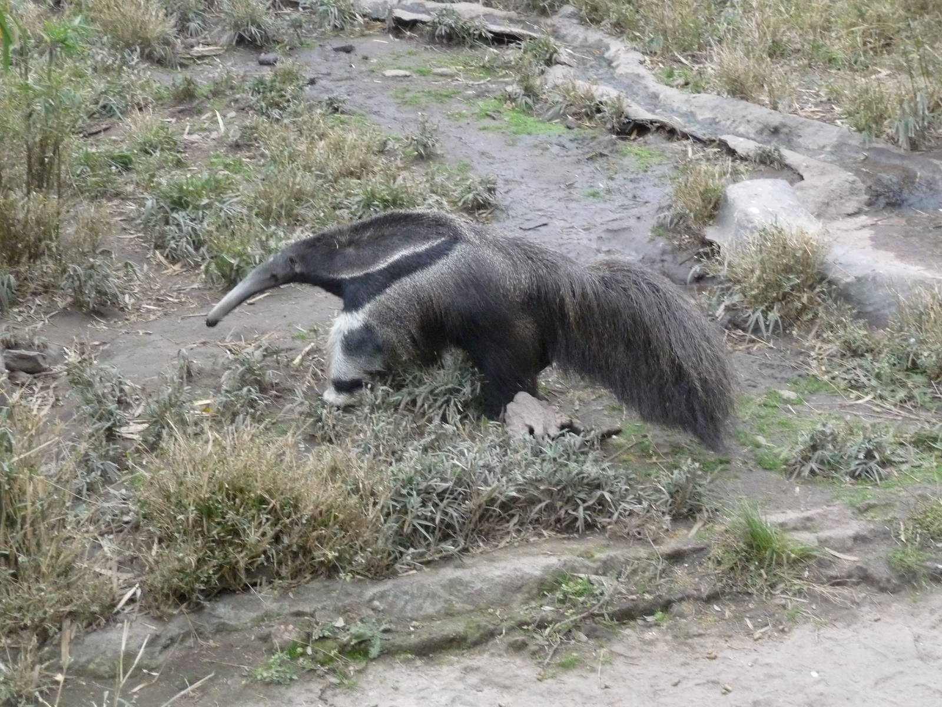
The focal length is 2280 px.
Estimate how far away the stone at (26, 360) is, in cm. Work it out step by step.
Opposite edges: (3, 358), (48, 364)
True span ≈ 14.7 cm
Span in the image = √((48 − 3)² + (364 − 358)²) = 45 px
Depth = focal length × true span ÷ span in the image = 2280 × 14.7 ÷ 45 = 744.8 cm
